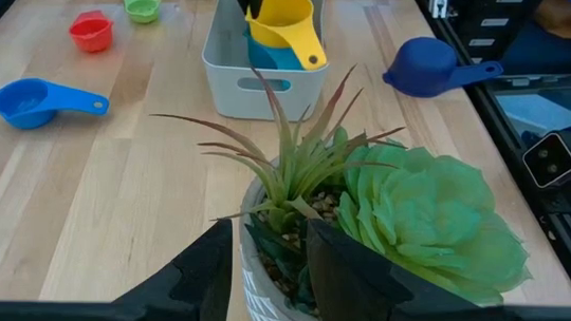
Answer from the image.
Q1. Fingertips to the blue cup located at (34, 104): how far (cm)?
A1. 44.5 cm

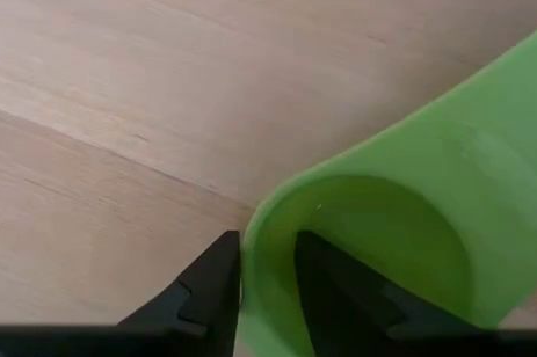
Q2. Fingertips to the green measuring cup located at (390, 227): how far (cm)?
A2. 3.2 cm

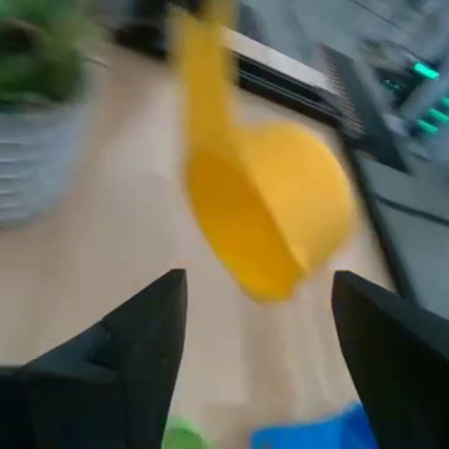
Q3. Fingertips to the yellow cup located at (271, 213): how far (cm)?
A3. 5.7 cm

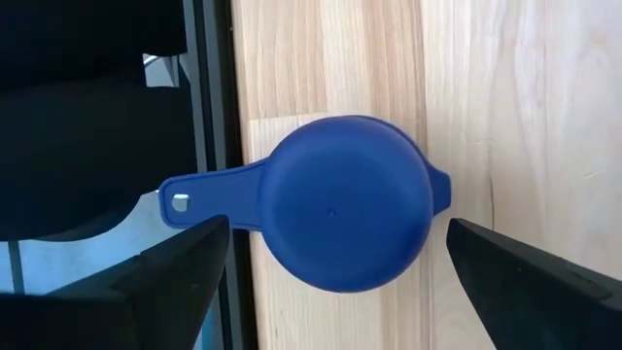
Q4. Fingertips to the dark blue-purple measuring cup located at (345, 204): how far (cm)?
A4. 0.9 cm

